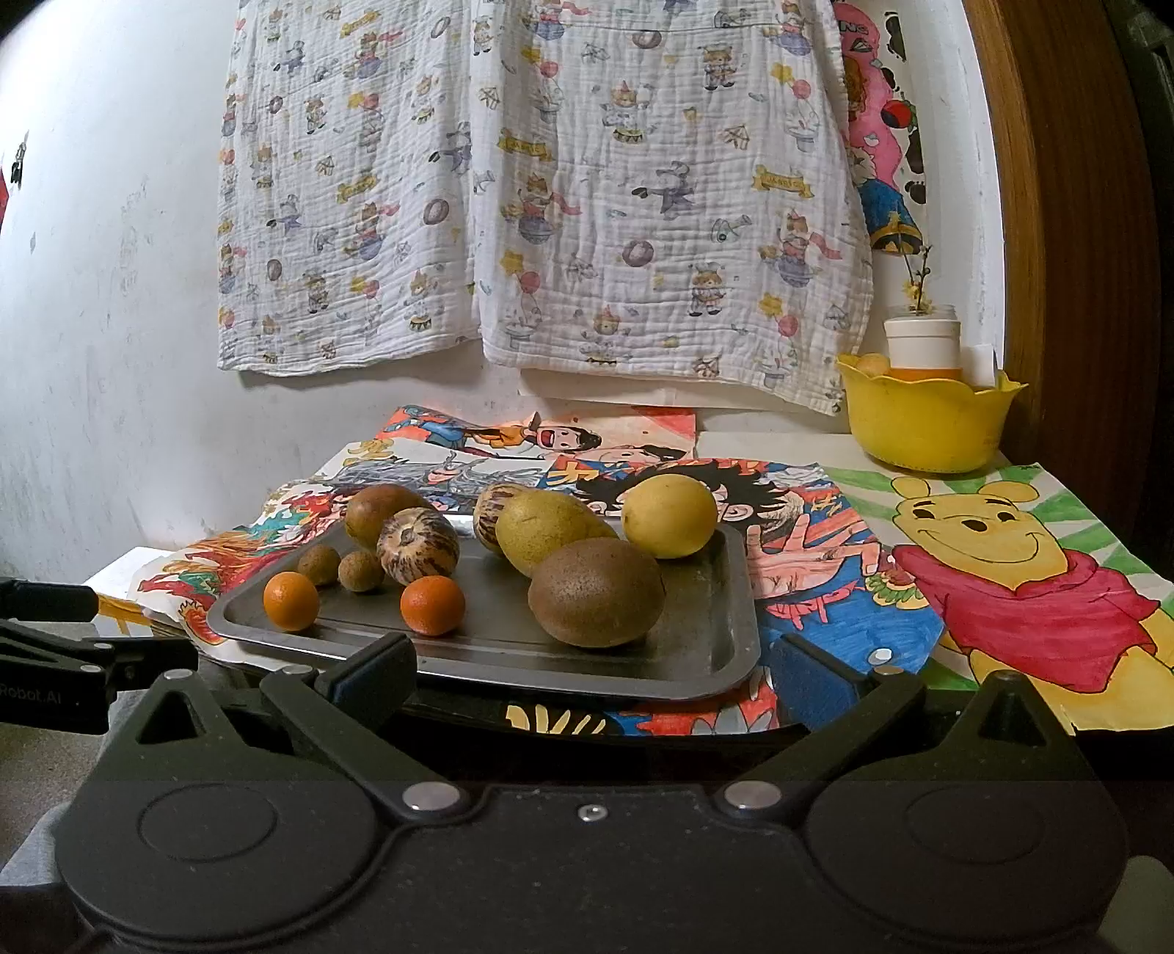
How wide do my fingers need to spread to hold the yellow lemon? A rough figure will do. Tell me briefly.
That'd be about 6 cm.
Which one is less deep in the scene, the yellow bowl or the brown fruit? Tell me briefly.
The brown fruit.
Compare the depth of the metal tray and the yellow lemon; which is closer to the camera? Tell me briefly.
The metal tray is nearer.
